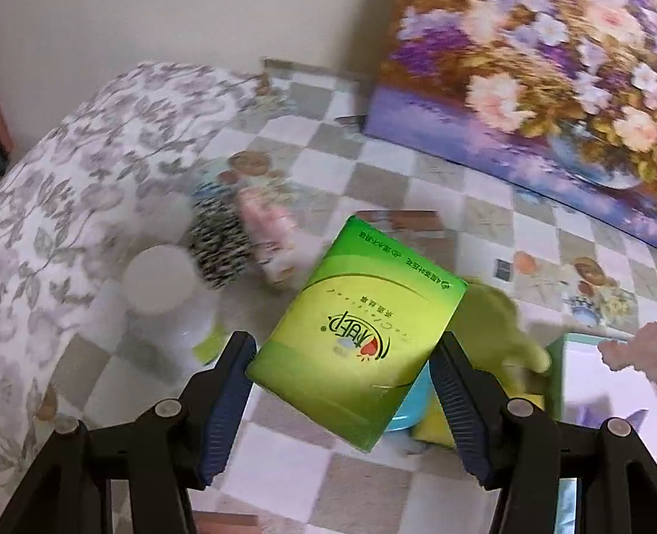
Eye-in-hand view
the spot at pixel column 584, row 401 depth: 0.26 m
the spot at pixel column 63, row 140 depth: 0.41 m
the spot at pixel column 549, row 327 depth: 0.31 m
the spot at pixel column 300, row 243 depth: 0.34 m
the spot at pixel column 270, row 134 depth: 0.43 m
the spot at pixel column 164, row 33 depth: 0.51 m
